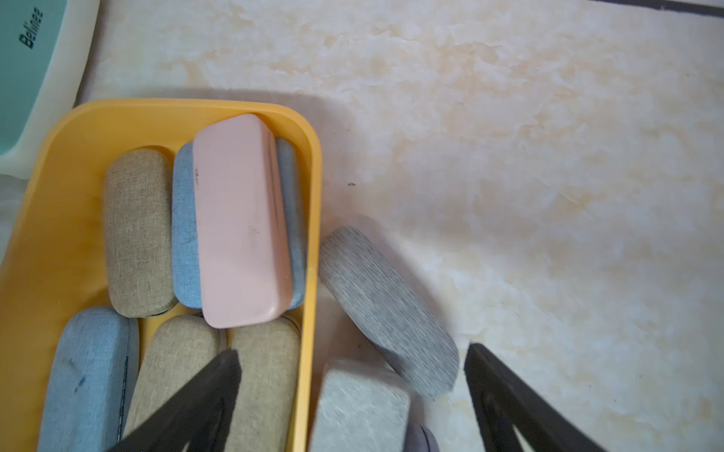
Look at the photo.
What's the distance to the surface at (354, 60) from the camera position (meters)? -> Its depth is about 0.325 meters.
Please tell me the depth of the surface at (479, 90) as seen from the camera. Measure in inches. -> It's roughly 12.5 inches from the lens.
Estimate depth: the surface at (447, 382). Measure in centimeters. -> I'd estimate 21.9 centimeters.
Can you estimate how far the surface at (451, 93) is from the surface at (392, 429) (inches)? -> Close to 13.1 inches.
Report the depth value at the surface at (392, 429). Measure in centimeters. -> Maybe 18.7 centimeters.
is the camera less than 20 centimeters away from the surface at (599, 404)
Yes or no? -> No
